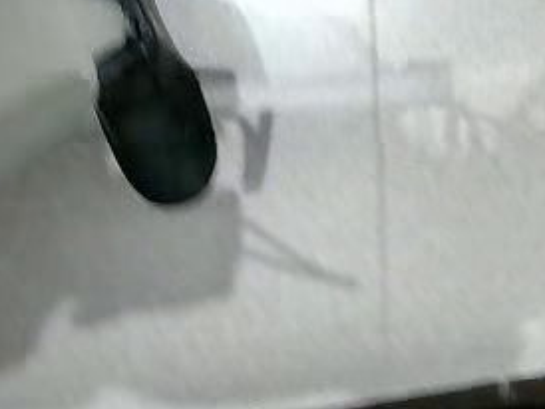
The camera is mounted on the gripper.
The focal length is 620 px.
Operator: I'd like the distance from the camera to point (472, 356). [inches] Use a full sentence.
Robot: Relative to the camera, point (472, 356) sits at a depth of 10.7 in.
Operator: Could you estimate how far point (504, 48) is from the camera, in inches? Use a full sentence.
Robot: The image puts point (504, 48) at a depth of 10.0 in.
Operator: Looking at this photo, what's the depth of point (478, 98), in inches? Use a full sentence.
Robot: The distance between the lens and point (478, 98) is 10.1 in.
